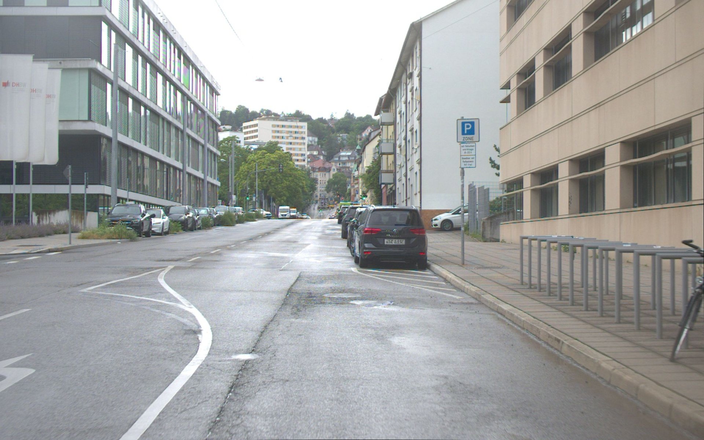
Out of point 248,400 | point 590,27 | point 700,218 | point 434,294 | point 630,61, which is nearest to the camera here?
point 248,400

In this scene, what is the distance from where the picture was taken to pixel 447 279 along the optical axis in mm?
27400

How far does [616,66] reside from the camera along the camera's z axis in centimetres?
3416

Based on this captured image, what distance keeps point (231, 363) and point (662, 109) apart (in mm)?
19279

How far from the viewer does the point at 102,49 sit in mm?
74465

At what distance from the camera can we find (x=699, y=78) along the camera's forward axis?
1027 inches

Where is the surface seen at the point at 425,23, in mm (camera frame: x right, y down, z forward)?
(4678, -11693, 77052)

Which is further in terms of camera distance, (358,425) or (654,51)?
(654,51)

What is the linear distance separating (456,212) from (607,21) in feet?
131

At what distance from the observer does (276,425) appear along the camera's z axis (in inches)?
350

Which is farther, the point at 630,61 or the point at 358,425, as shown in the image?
the point at 630,61

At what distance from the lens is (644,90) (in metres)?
30.9

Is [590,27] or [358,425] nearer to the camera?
[358,425]

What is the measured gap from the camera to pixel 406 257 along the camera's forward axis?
32.4 meters

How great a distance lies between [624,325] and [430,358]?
3381 millimetres

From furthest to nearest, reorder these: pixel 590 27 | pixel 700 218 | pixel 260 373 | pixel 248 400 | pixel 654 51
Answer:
pixel 590 27, pixel 654 51, pixel 700 218, pixel 260 373, pixel 248 400

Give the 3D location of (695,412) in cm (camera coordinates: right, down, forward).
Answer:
(243, 137, 883)

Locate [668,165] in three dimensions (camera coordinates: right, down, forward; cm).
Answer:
(815, -127, 3211)

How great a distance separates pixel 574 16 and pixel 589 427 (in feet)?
108

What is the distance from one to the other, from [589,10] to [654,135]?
27.5 feet

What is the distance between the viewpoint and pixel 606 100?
3547 cm

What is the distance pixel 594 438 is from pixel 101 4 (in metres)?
72.1

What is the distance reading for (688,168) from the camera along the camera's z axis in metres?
29.2
